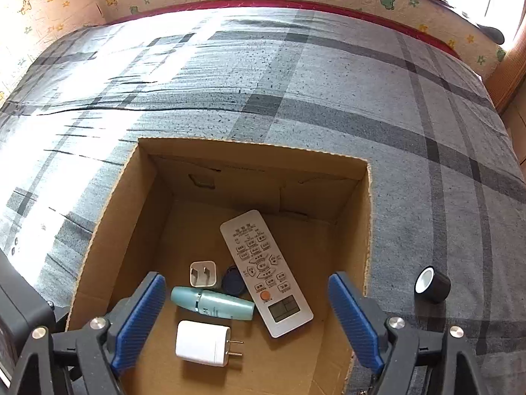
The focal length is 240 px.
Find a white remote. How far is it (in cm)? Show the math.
Location: (266, 270)
Edges: (245, 283), (286, 262)
Apparent size = sqrt((286 - 245)**2 + (283 - 262)**2) = 46 px
Real size ~ 4.7 cm
Distance from the camera = focal length * real size / apparent size = 240 * 4.7 / 46 = 24.5 cm
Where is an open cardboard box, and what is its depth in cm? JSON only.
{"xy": [252, 147], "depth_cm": 18.6}
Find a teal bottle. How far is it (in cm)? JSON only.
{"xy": [212, 302], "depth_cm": 21.5}
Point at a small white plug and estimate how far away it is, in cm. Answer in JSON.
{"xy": [202, 273], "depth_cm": 22.7}
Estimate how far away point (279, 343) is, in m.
0.213
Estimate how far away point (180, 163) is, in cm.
22.6
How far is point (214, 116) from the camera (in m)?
0.361
